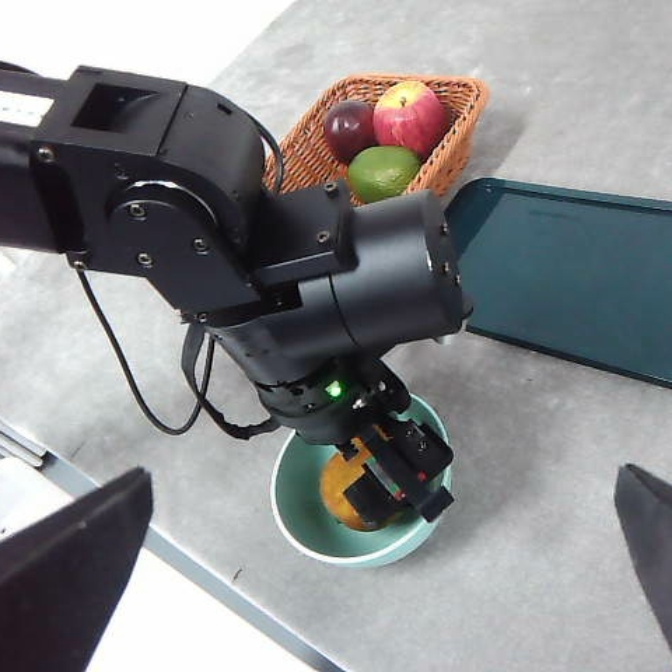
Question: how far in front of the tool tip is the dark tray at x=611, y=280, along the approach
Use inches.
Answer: 14.3 in

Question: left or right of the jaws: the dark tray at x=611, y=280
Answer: right

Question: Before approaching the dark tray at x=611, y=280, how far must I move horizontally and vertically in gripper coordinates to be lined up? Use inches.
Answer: right: 6.8 in, down: 2.6 in

